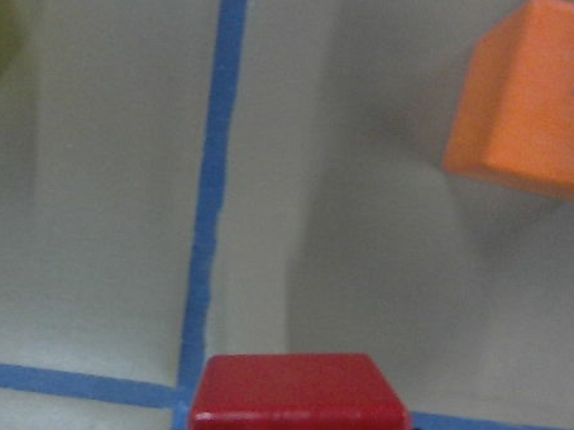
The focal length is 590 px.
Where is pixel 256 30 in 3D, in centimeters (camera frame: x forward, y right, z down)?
(21.6, -1.1, -6.6)

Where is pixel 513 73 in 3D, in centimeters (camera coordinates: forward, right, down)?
(17.1, 6.3, -3.9)

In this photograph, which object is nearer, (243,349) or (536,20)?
(536,20)

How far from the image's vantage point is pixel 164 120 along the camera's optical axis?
0.714ft

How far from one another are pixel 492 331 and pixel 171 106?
0.146 metres

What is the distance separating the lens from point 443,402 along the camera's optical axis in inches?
8.81

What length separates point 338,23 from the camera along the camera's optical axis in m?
0.217

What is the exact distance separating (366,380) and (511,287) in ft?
0.318

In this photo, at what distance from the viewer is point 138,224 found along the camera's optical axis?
0.219m

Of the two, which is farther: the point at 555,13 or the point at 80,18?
the point at 80,18

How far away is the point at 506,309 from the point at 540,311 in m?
0.013

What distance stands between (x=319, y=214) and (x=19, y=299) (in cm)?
12.0

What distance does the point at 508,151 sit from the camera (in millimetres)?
171

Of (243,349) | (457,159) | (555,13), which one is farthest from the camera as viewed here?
(243,349)

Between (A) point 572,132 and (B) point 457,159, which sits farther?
(B) point 457,159

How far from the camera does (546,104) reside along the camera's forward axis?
170mm

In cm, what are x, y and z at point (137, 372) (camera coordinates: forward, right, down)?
(22.2, -5.8, 6.1)

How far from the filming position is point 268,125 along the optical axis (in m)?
0.218

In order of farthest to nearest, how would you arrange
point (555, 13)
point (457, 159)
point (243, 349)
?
point (243, 349), point (457, 159), point (555, 13)

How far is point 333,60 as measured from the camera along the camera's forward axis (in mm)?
217

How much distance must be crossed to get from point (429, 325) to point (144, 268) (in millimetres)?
109

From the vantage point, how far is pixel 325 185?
21.9cm

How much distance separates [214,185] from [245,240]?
24mm
